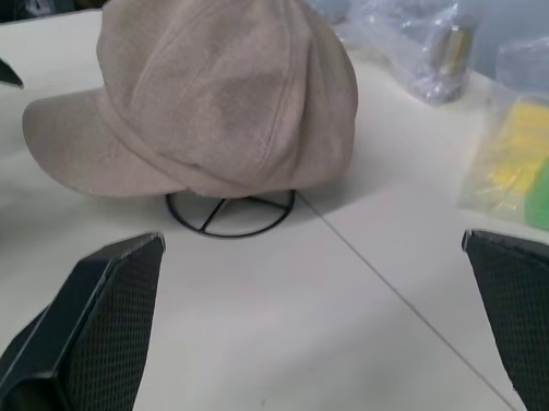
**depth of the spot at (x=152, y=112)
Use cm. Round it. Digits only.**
28

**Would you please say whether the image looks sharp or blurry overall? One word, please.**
Blurry

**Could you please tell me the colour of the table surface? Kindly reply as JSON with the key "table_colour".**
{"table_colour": "white"}

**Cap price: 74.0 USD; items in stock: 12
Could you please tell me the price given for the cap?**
The cap's price is given as 74.0 USD.

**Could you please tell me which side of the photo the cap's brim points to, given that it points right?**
The cap's brim actually points to the left, not the right.

